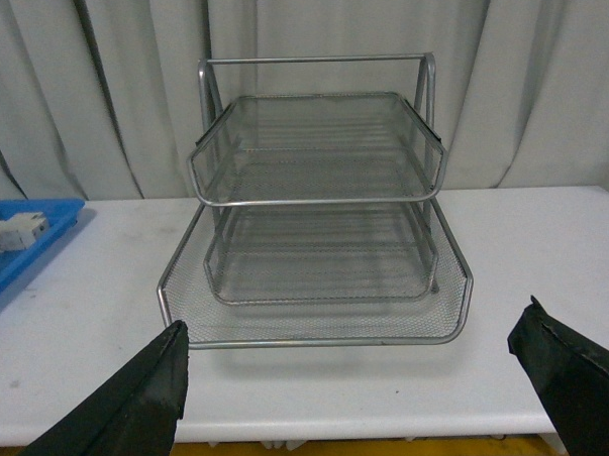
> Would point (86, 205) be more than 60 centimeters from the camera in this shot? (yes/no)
Yes.
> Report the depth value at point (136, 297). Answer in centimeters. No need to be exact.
53 centimeters.
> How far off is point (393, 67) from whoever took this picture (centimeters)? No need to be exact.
64 centimeters.
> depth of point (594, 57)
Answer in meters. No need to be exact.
0.61 meters.
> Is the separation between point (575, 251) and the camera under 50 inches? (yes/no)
Yes.
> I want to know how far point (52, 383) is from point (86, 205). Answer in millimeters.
434 millimeters.
